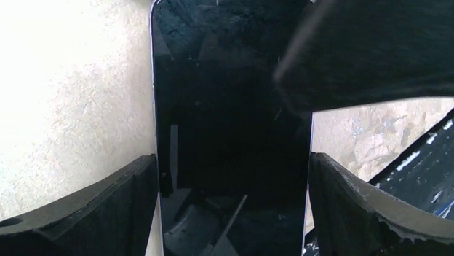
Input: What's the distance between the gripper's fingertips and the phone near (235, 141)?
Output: 0.013 meters.
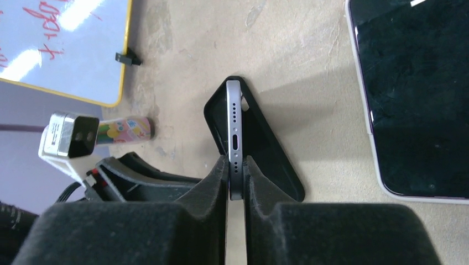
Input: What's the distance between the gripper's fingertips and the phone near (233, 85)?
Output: 0.047 meters.
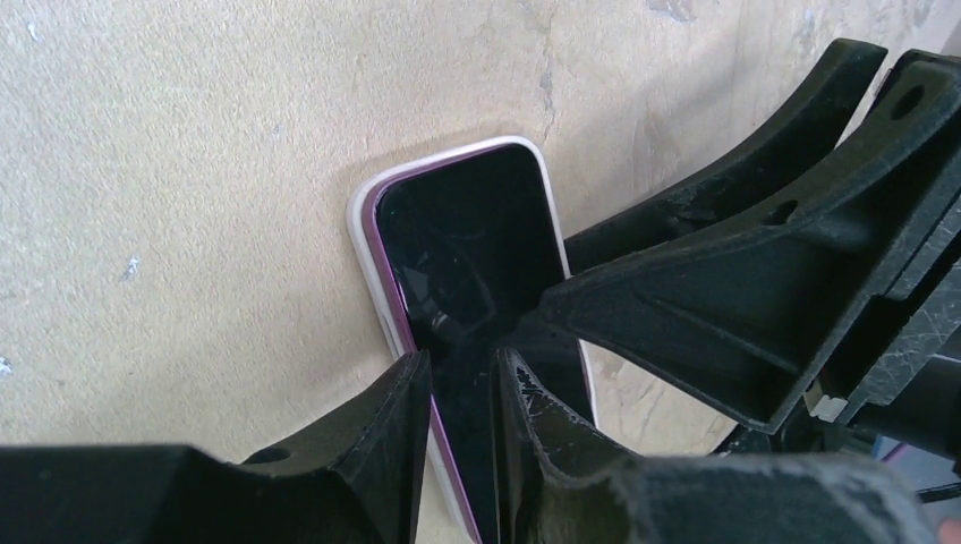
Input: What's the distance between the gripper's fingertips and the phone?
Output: 0.047 meters.
